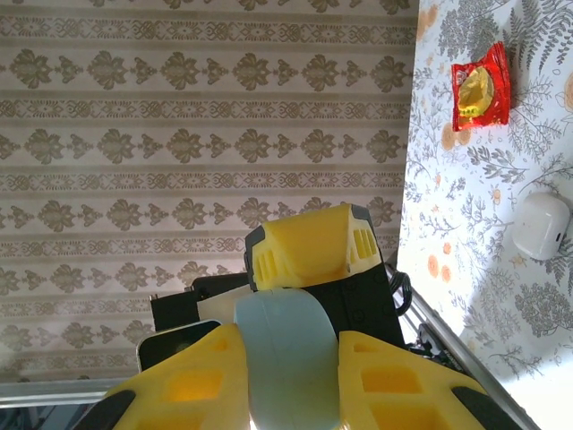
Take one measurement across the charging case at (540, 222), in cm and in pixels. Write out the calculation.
Real size ≈ 5.8 cm
Edges: (529, 254), (550, 194)
Size in pixels = √((550 − 529)² + (254 − 194)²) = 64 px
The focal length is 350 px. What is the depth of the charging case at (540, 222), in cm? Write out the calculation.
Depth = focal length × real size ÷ size in pixels = 350 × 5.8 ÷ 64 = 31.7 cm
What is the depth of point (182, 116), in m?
0.688
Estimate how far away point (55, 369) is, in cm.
81.6
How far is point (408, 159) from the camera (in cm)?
64.9
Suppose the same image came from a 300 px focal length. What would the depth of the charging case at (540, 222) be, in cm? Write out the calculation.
Depth = focal length × real size ÷ size in pixels = 300 × 5.8 ÷ 64 = 27.2 cm
